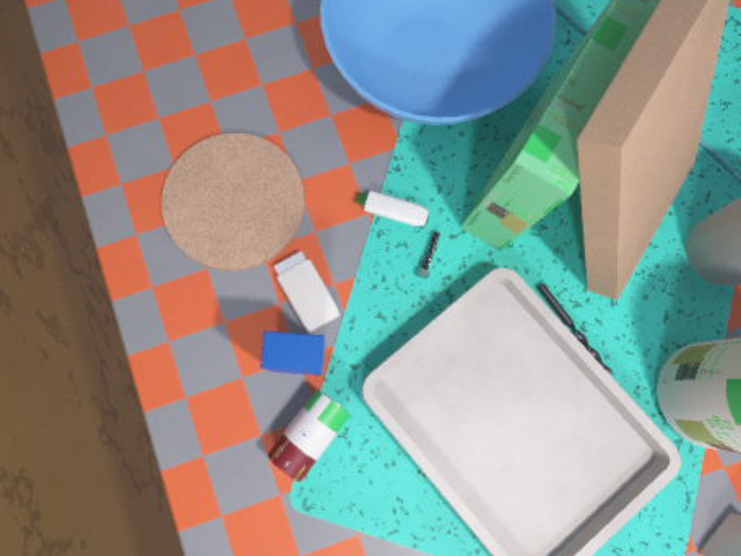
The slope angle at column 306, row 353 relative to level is 0°.
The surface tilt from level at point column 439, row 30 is 0°.
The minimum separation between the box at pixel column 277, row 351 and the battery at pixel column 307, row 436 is 0.3 inches.
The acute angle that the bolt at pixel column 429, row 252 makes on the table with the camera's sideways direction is 70°.
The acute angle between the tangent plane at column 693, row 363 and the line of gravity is 0°.
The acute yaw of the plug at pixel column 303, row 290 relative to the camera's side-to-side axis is 60°.
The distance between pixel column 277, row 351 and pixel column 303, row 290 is 3.1 inches.
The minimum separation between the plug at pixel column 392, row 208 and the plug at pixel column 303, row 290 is 1.9 inches.
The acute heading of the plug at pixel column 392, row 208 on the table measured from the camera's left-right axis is 17°.
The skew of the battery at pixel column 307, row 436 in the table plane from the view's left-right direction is 53°.
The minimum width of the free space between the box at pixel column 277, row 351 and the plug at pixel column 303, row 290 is 0.3 inches.
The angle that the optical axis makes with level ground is 77°.
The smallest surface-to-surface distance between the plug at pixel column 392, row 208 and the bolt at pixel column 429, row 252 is 0.3 inches.
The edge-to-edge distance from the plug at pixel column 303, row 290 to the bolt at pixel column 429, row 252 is 2.2 inches.
